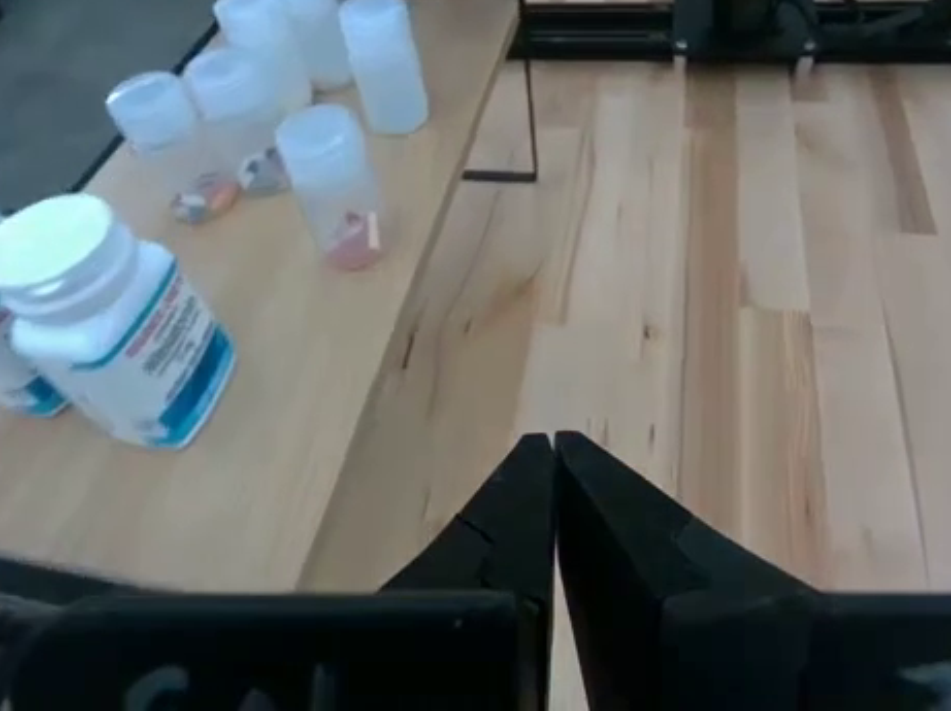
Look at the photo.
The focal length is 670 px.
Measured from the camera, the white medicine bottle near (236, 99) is 0.306 metres away.
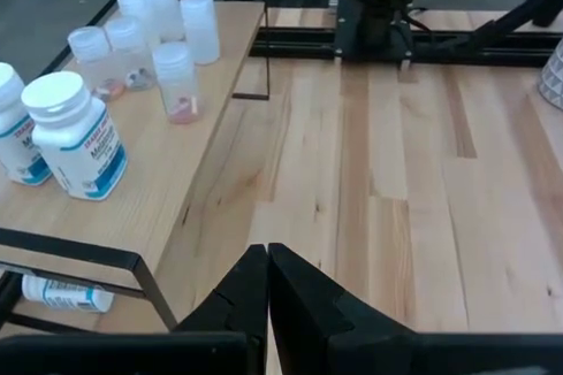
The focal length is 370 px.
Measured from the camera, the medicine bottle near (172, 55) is 0.295 metres away.
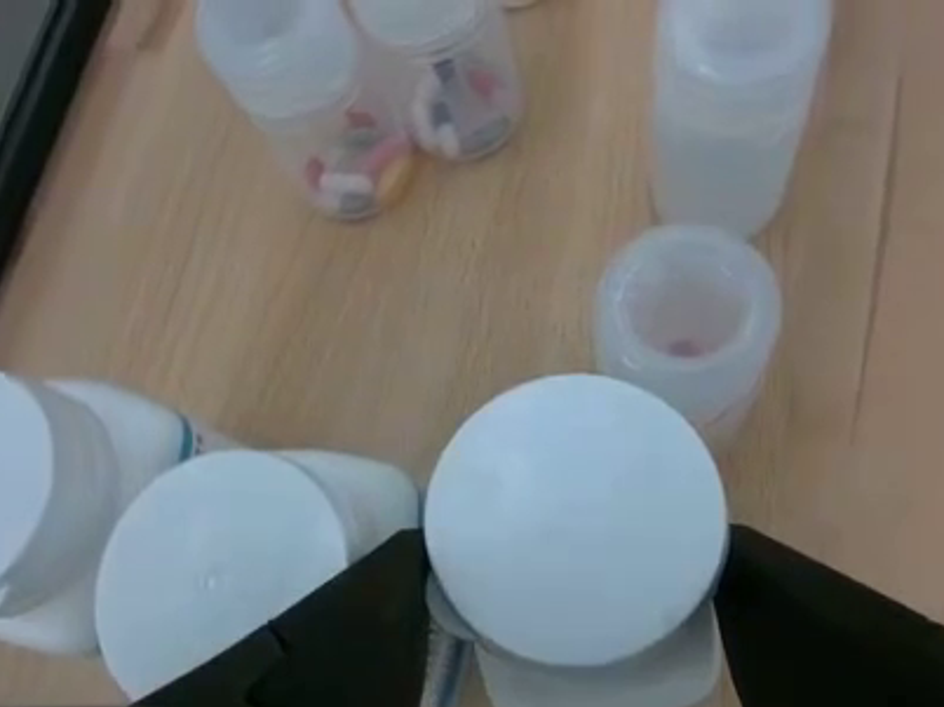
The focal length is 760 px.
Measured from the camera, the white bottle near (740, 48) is 0.146 metres away.
